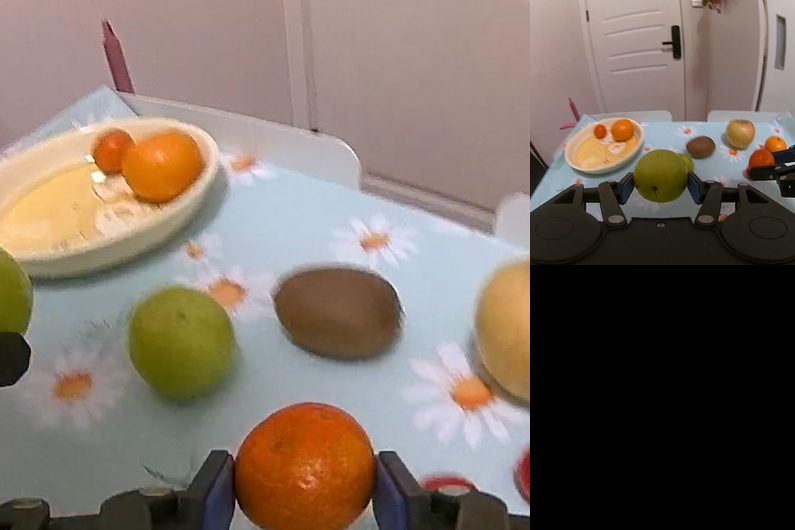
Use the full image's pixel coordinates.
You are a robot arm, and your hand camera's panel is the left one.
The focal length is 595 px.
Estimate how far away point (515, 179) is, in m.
1.240
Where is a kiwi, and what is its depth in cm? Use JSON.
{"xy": [337, 312], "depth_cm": 28.4}
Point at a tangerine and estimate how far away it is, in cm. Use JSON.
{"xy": [305, 470], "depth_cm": 12.7}
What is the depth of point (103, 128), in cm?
47.2
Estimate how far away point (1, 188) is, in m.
0.427
